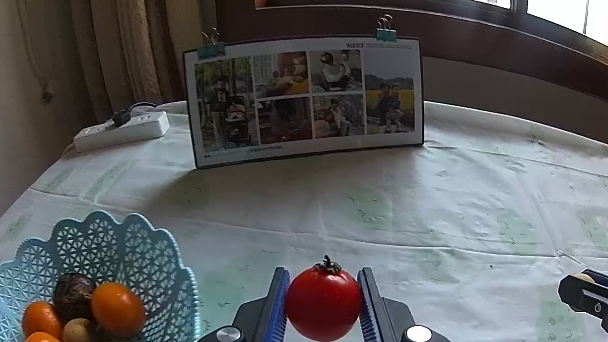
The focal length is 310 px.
Question: If the arm must stay on the far side of the white power strip from the red cherry tomato near 322,298, which side of the white power strip should it be on, left or right?
Answer: left

Question: If the red cherry tomato near 322,298 were shoved sideways into the white power strip, which side of the red cherry tomato near 322,298 would take the hit, right or left, as the camera sees it?
Answer: left

Question: If the camera's near clipping plane were pushed steadily outward, which of the white power strip or the red cherry tomato near 322,298 would get clipped first?
Answer: the red cherry tomato

Question: If you moved each item into the custom-cut foam slot meant for the other, which would refuse to go in, the photo collage board near 328,94 or the red cherry tomato near 322,298?
Answer: the photo collage board

Question: A list sorted from nearest to farthest from the camera puts the white power strip before the red cherry tomato near 322,298. Is that order wrong or correct?
Answer: wrong

Question: Which would need a smaller patch of clear table to be put down, the photo collage board near 328,94 or the red cherry tomato near 322,298?
Answer: the red cherry tomato

